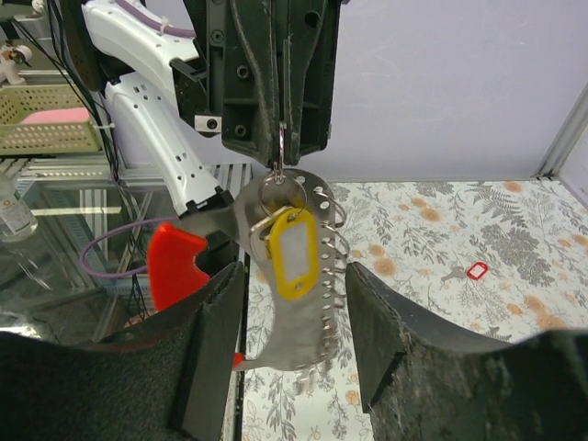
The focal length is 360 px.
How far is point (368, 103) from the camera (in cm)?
74.8
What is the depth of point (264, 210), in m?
0.139
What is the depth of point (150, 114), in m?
0.474
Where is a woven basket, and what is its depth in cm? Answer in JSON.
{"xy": [21, 101], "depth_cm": 97.6}
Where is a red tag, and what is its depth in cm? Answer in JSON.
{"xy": [480, 268], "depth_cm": 62.4}
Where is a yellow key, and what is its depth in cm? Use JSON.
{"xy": [292, 247], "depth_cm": 14.0}
